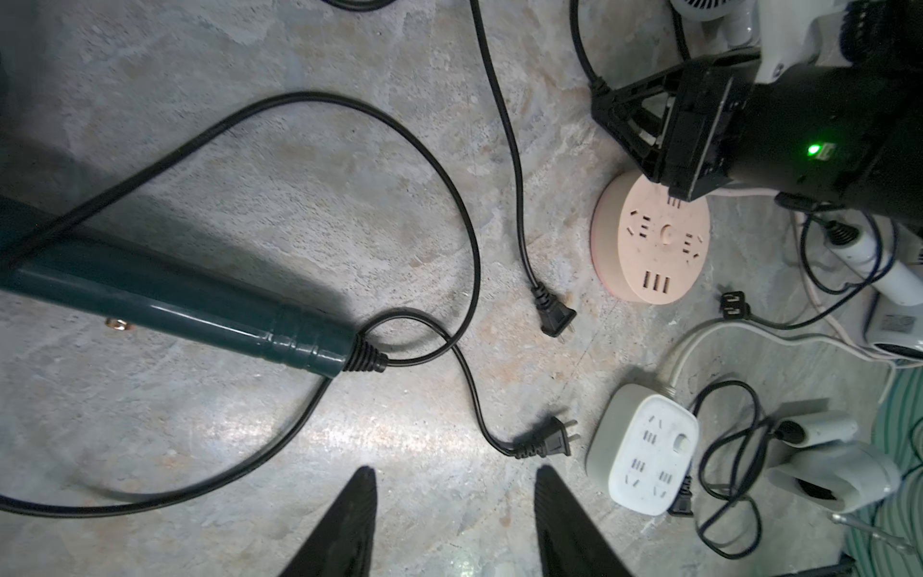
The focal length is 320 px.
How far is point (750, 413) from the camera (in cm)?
39.3
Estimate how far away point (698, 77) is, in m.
0.18
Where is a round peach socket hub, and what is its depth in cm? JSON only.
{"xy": [649, 231], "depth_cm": 25.9}
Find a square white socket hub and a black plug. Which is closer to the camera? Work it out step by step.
Square white socket hub: pixel (639, 457), depth ≈ 28.3 cm
Black plug: pixel (555, 315), depth ≈ 25.4 cm
Compare the depths: 25.4 < 28.3
Closer to the camera: black plug
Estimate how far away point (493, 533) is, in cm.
27.3
